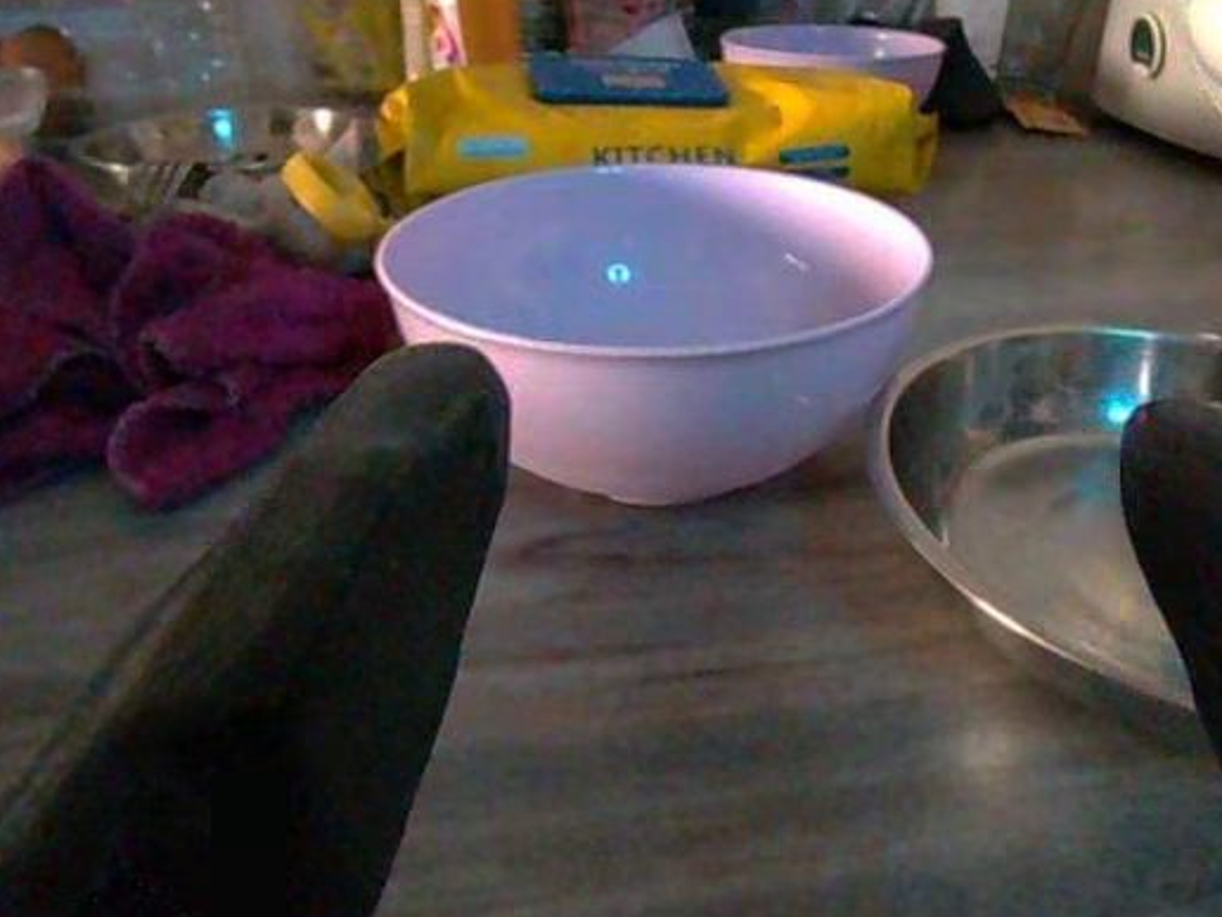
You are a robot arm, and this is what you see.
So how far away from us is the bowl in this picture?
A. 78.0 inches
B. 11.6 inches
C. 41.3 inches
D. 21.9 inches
B
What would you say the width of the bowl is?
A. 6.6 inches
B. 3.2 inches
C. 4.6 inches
C
